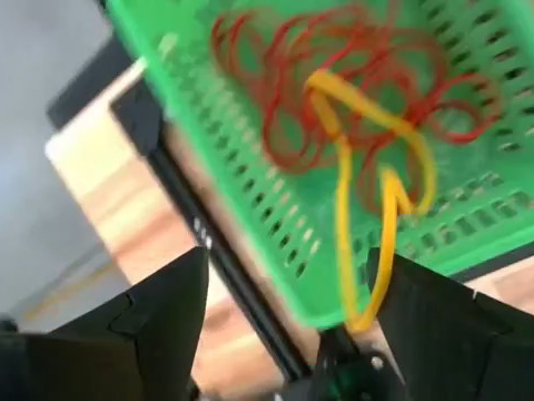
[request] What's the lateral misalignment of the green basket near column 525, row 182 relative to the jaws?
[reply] Right by 9.0 cm
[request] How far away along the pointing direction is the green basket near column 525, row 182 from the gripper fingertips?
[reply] 3.2 cm
